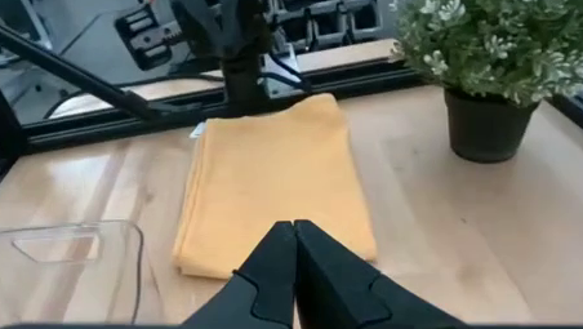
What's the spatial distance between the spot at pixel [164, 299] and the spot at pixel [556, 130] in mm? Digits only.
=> 435
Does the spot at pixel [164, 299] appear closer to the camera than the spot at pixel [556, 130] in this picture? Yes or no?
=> yes
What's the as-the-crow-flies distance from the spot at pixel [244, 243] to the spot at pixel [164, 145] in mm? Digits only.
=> 240
